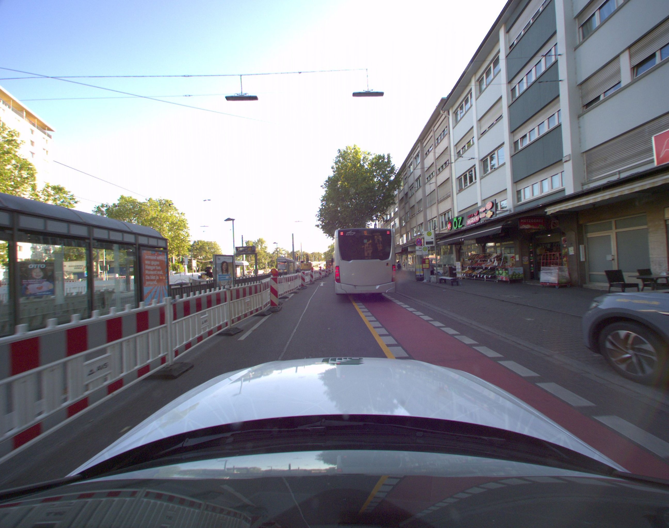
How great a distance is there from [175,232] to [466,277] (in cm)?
5466

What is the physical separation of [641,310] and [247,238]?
5248 centimetres

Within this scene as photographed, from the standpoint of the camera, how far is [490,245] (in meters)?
17.4

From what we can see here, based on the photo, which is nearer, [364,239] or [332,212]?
[364,239]

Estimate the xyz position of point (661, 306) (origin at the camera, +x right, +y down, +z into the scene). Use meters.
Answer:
(3.58, 0.48, 2.78)

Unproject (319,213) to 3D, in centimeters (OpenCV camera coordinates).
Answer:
(-279, -698, 3612)

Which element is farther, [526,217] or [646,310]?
[526,217]

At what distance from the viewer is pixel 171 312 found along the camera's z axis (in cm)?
376

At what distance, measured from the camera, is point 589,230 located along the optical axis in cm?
1029

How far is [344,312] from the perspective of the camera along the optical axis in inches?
319

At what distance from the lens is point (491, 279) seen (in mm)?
15286

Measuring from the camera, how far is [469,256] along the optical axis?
18896 mm

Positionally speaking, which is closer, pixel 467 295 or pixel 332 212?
pixel 467 295

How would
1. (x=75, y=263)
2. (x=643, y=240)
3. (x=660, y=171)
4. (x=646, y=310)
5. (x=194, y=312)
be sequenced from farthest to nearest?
(x=75, y=263) → (x=643, y=240) → (x=660, y=171) → (x=194, y=312) → (x=646, y=310)

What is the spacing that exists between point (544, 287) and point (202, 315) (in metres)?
13.4

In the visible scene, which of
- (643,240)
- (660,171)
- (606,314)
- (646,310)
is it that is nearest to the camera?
(646,310)

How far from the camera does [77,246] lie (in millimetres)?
6924

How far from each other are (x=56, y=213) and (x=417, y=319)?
8454 mm

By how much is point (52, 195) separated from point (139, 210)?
2040 cm

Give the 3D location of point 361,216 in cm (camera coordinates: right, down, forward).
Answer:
(297, -590, 3241)

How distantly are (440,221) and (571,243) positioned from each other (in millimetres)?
14683

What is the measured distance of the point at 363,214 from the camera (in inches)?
1324

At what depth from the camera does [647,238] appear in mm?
8195
